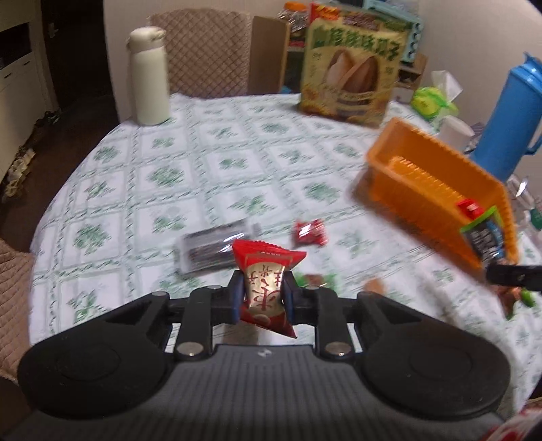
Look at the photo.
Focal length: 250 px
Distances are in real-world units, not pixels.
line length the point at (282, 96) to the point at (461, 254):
50.1 cm
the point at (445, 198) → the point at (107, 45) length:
142.5 cm
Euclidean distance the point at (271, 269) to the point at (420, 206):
24.8 cm
